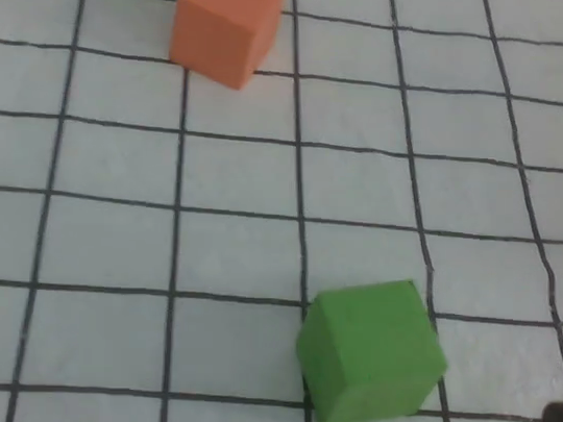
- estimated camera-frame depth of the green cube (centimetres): 29.0
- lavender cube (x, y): Not found
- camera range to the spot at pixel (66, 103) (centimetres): 37.9
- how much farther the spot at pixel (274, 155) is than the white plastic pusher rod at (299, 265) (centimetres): No white plastic pusher rod in view
